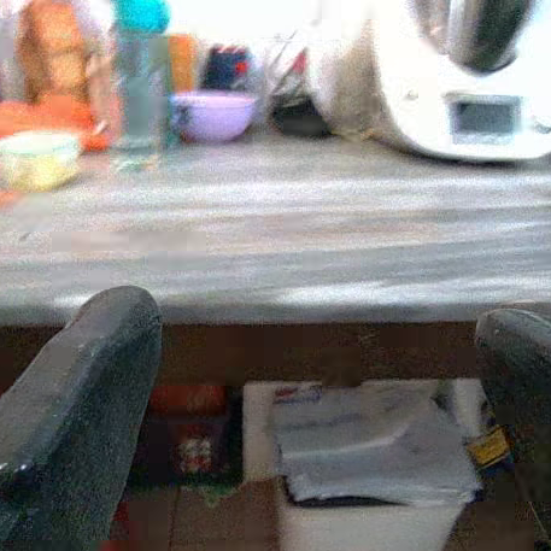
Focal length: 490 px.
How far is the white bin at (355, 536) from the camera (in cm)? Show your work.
True span ≈ 28.8 cm
Edges: (279, 526), (442, 548)
Span in pixels = √((442 - 279)² + (548 - 526)²) = 164 px
Depth = focal length · true span / span in pixels = 490 · 28.8 / 164 = 86.0 cm
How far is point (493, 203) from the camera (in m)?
0.523
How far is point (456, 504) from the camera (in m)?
0.778
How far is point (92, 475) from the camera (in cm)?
6.9
